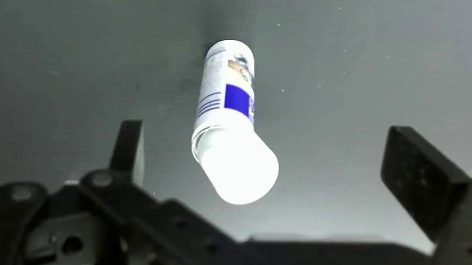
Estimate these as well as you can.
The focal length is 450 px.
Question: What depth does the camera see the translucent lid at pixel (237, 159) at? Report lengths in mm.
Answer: 389 millimetres

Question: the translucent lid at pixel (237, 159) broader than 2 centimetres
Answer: yes

